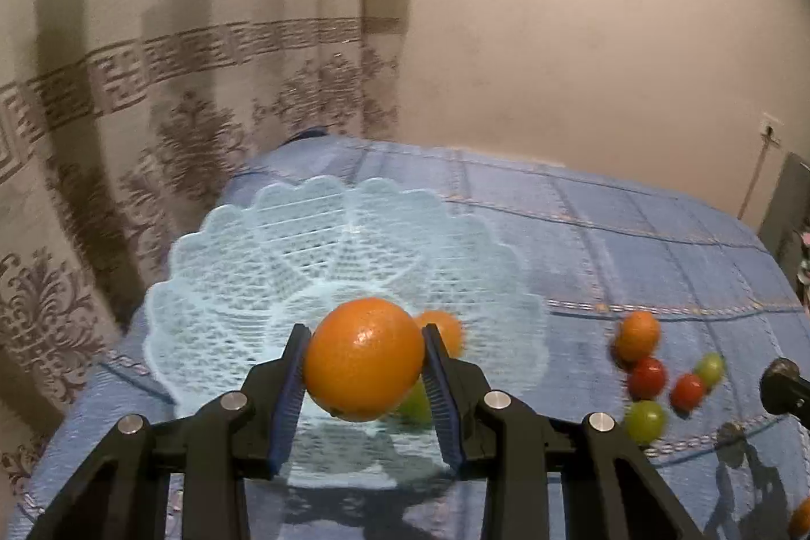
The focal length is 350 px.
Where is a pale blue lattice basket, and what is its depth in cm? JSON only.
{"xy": [313, 246], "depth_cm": 26.3}
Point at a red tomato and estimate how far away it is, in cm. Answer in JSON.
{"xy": [648, 373], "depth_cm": 16.5}
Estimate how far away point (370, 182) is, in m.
0.265
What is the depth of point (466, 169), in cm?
42.6
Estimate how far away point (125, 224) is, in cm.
23.4
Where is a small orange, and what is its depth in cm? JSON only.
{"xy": [365, 355], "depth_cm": 9.5}
